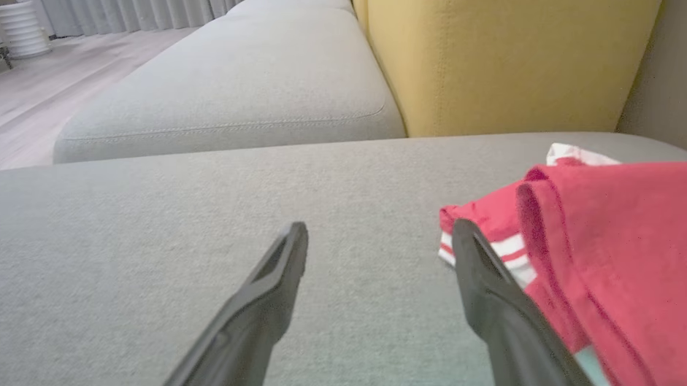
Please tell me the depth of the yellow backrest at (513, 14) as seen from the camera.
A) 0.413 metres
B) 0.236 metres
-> A) 0.413 metres
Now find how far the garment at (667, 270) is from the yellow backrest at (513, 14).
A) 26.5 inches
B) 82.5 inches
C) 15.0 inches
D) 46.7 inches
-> C) 15.0 inches
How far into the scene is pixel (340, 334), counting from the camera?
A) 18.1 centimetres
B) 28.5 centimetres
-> A) 18.1 centimetres
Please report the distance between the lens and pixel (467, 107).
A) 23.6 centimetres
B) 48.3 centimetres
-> B) 48.3 centimetres
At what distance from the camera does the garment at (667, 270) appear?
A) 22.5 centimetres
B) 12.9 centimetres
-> B) 12.9 centimetres
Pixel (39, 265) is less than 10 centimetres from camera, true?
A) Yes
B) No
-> B) No
